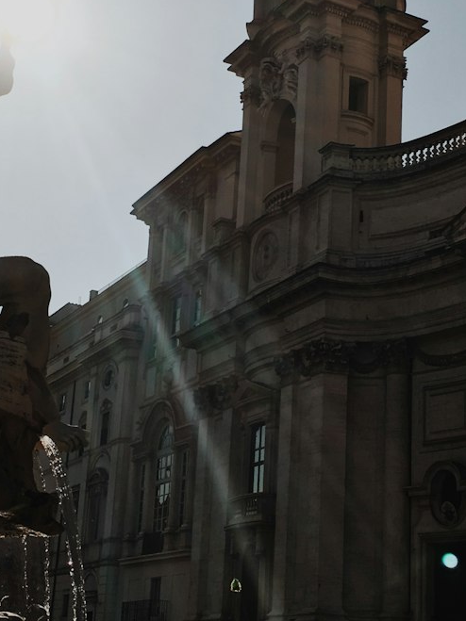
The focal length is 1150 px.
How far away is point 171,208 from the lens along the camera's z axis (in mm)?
42424

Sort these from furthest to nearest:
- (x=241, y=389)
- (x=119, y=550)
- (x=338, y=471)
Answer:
1. (x=119, y=550)
2. (x=241, y=389)
3. (x=338, y=471)

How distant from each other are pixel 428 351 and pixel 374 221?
394 centimetres

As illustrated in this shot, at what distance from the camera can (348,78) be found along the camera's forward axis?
3199 centimetres

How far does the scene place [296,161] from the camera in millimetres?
31087

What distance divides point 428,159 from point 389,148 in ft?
4.11

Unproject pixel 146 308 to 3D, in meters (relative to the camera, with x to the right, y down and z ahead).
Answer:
(-3.14, -0.07, 41.84)

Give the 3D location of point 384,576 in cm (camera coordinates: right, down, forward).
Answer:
(338, 593, 2572)

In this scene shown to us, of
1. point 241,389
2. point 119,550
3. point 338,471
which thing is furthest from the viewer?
point 119,550

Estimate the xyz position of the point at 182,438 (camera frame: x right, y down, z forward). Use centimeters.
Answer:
(-158, 400, 3591)

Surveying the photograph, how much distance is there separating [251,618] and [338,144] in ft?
40.3

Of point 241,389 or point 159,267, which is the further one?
point 159,267

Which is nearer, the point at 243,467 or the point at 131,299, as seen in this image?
the point at 243,467

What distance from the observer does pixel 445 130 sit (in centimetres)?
2744

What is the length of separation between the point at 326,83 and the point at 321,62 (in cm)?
63

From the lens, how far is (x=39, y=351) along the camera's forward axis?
19.8ft

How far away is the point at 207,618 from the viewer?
1193 inches

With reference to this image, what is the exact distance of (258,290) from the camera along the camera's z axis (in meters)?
30.8

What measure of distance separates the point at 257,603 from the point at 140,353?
14.8 metres

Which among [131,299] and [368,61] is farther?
[131,299]

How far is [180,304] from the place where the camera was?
1542 inches

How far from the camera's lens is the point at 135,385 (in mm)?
41905

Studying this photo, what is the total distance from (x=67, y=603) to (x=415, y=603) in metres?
22.4
